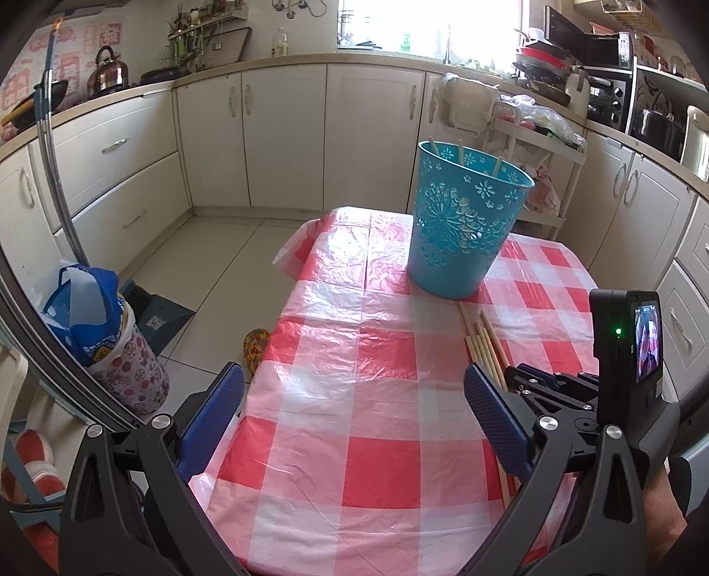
Question: Can you estimate how far the surface at [314, 356] is from the basket near [461, 226]? I need it in centimeters. Digits only.
Answer: 18

Question: Can you estimate how far the surface at [296, 167] is from the surface at [333, 199]? I need it in centimeters. Digits only.
Answer: 22

Question: Can you estimate how far the surface at [309, 75] is from the surface at [310, 230]? I need it in centimeters. Digits only.
Answer: 75

